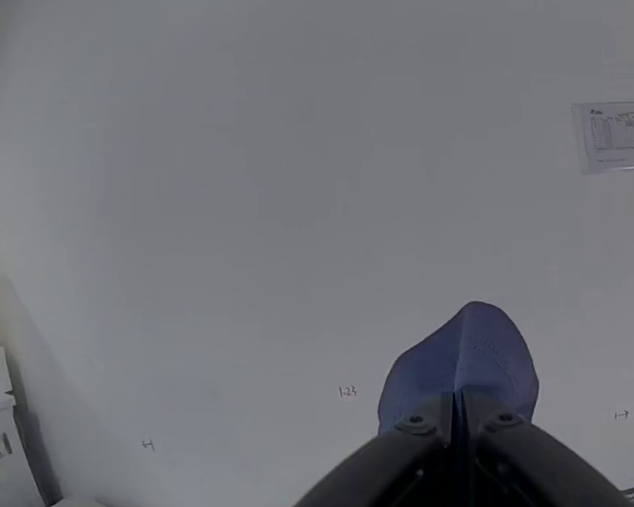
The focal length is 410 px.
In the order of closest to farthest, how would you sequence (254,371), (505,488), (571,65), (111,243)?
(505,488) < (571,65) < (254,371) < (111,243)

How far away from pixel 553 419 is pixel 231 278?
2.606 feet

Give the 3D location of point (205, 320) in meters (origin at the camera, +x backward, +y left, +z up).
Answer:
(-1.018, 0.281, -0.164)

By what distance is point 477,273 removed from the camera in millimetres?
799

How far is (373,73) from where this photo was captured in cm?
87.1

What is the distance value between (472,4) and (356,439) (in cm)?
104.0

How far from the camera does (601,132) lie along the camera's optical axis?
2.295ft

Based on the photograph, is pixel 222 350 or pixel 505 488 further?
pixel 222 350

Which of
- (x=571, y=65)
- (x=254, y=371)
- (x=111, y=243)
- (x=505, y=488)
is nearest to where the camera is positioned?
(x=505, y=488)

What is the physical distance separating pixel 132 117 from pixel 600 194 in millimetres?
1232

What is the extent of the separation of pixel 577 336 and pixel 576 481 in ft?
2.76

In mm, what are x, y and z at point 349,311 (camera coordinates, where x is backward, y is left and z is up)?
(-892, -66, -125)

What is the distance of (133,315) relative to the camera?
110.4 centimetres

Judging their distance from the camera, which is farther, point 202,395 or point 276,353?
point 202,395

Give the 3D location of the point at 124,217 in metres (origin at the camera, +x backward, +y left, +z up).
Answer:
(-1.113, 0.550, 0.087)

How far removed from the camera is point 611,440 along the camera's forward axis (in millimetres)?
697

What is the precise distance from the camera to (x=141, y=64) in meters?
1.11

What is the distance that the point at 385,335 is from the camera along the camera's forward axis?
866 millimetres

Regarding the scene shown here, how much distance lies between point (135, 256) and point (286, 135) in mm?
536

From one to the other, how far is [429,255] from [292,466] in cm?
61.2

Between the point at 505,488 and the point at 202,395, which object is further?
the point at 202,395

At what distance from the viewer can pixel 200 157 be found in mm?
1022

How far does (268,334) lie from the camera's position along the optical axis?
95.8 cm
